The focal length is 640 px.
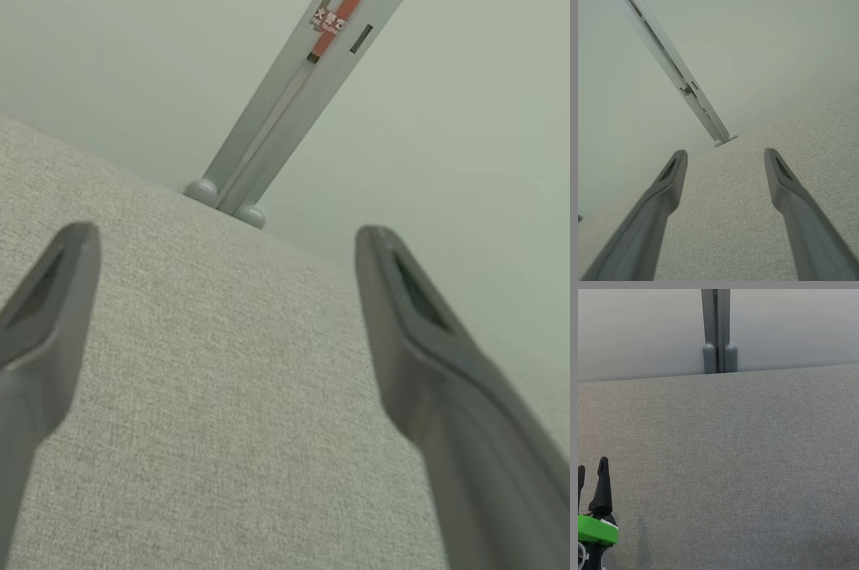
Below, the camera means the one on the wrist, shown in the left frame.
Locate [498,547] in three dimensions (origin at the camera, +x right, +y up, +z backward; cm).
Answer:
(2.0, -2.5, -6.7)

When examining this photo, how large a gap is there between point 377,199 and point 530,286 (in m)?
0.285

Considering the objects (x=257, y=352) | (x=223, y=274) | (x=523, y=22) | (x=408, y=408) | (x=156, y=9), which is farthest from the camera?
(x=523, y=22)

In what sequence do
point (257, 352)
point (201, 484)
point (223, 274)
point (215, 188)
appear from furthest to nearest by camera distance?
point (215, 188)
point (223, 274)
point (257, 352)
point (201, 484)

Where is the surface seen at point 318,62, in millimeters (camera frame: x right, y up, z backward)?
(39, 251, -702)

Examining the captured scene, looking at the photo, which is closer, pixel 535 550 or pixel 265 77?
pixel 535 550

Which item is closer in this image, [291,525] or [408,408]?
[408,408]

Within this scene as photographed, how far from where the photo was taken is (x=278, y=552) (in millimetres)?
271

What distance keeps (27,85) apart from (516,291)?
2.349ft

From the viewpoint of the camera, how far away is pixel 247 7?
25.73 inches

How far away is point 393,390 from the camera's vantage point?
9.0 cm

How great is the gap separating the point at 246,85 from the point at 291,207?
172mm

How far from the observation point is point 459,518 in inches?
2.89

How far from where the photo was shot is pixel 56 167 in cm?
38.7

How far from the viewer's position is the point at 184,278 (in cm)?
36.8

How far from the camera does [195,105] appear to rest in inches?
28.21

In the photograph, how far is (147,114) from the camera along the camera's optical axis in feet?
2.338

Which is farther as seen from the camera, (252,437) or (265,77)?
(265,77)

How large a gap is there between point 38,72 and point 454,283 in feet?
2.021

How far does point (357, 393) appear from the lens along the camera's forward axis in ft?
1.258

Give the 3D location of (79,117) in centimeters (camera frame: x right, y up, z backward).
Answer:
(-23.8, 19.5, -70.0)

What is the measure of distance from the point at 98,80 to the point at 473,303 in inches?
23.75

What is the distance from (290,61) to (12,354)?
677 mm
